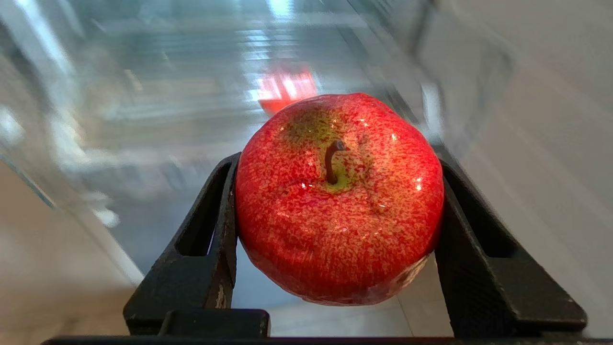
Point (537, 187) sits 29 cm from the camera.
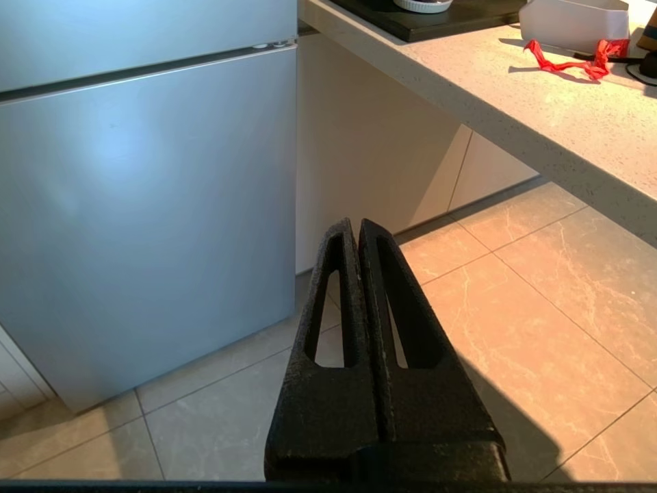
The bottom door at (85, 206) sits 75 cm from the camera.
